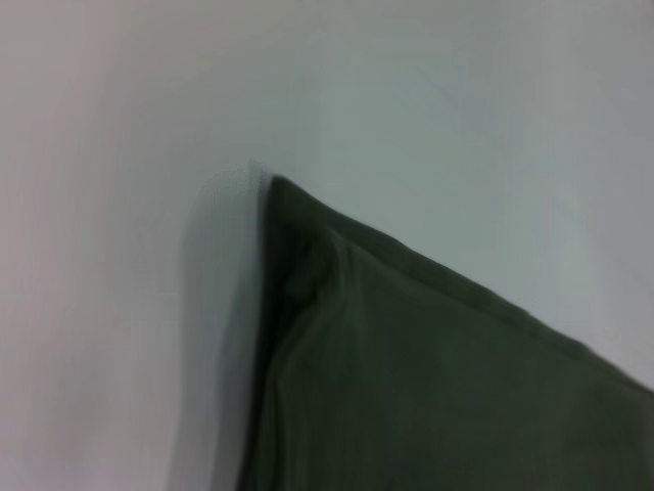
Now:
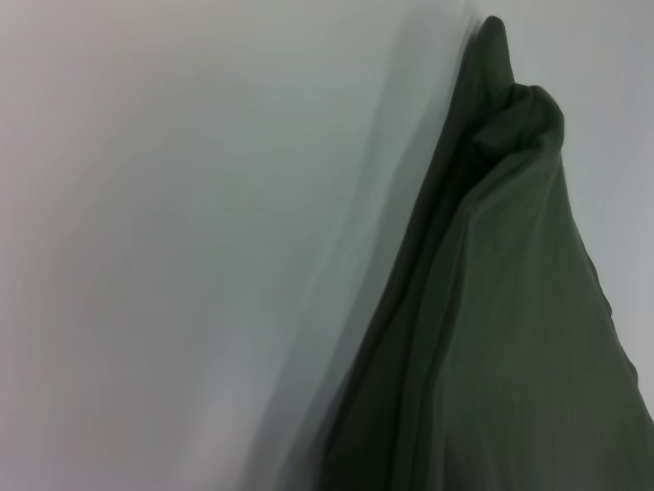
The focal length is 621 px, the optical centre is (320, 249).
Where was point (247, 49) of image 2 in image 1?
[27, 360]
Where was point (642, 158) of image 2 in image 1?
[521, 153]
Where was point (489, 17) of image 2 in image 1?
[274, 176]
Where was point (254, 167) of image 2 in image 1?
[68, 440]
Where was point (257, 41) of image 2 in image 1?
[34, 348]
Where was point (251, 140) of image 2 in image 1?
[57, 423]
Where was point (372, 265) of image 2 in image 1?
[223, 439]
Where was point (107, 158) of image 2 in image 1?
out of view
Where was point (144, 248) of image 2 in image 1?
out of view
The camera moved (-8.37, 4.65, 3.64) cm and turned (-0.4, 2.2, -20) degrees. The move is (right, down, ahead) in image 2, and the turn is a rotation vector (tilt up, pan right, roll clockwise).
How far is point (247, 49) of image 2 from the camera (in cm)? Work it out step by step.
Match in image 1: (27, 360)
Lens distortion: small
Corrected for the turn = (27, 360) rotated by (0.4, -2.2, 20) degrees = (-22, 245)
Shift in x = -22 - 247 = -269 px
Pixels from centre = -22 - 320 = -342 px
Depth = (focal length × move right - pixels from centre × move ahead) / shift = (621 × (-8.37) - (-342) × 3.64) / (-269) = (-5197.77 - (-1244.88)) / (-269) = -3952.89 / (-269) = 14.7 cm
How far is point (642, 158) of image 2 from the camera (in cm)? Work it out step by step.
Match in image 1: (521, 153)
Lens distortion: small
Corrected for the turn = (521, 153) rotated by (0.4, -2.2, 20) degrees = (517, 219)
Shift in x = 517 - 642 = -125 px
Pixels from centre = 517 - 320 = 197 px
Depth = (focal length × move right - pixels from centre × move ahead) / shift = (621 × (-8.37) - 197 × 3.64) / (-125) = (-5197.77 - 717.08) / (-125) = -5914.85 / (-125) = 47.3 cm
